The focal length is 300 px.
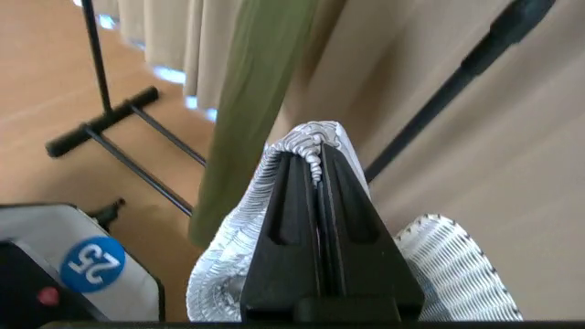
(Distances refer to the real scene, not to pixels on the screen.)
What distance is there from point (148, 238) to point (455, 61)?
32.16 inches

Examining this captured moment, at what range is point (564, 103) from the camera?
47.5 centimetres

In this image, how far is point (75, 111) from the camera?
2.868ft

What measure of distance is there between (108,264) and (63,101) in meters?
0.618

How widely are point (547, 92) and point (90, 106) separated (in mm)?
1122

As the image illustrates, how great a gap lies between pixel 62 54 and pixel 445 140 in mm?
1172

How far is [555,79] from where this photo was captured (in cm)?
46.3

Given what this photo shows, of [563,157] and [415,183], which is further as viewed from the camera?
[415,183]

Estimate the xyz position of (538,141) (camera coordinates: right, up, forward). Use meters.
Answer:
(0.442, 0.045, 0.530)

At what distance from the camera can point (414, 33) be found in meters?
0.525

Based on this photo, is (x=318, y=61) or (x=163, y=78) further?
(x=163, y=78)

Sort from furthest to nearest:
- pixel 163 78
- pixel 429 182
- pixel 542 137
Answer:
pixel 163 78 → pixel 429 182 → pixel 542 137

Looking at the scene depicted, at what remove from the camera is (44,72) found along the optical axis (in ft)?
2.976

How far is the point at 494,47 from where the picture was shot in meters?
0.301

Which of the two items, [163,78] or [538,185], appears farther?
[163,78]

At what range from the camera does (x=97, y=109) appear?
0.903 meters

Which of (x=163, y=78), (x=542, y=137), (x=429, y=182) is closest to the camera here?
(x=542, y=137)

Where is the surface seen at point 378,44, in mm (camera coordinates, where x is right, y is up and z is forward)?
(172, 243, 591)

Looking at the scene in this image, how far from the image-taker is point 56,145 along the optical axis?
0.826m

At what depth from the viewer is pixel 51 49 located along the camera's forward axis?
955 millimetres

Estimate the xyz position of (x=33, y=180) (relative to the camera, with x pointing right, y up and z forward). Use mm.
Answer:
(-688, -37, 775)

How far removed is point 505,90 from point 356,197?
1.819ft

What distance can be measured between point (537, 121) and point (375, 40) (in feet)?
1.056
